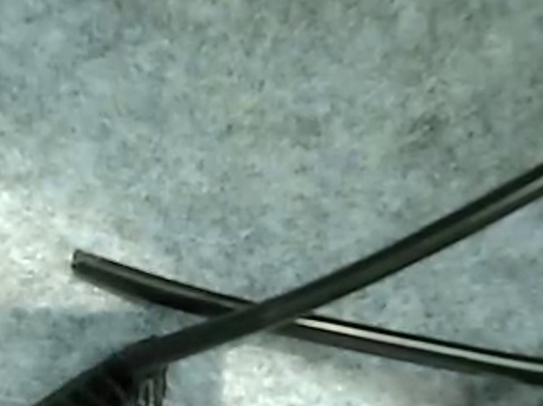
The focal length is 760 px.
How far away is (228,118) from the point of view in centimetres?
12.1

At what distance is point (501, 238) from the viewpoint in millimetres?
130

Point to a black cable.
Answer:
(417, 245)

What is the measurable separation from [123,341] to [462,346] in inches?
2.18

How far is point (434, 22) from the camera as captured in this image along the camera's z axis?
126mm

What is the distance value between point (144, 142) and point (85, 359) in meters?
0.037

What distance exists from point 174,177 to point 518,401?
7.2cm

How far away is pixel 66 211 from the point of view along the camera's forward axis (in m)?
0.118

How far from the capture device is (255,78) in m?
0.121

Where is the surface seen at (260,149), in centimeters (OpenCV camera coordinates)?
(-0.2, -0.9, 12.3)

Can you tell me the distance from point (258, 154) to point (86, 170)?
2.7cm

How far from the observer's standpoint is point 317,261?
0.419ft

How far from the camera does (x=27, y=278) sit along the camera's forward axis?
11.8 centimetres

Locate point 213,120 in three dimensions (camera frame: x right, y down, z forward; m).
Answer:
(-0.009, -0.013, 0.121)

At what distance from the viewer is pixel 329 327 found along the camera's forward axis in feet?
0.401
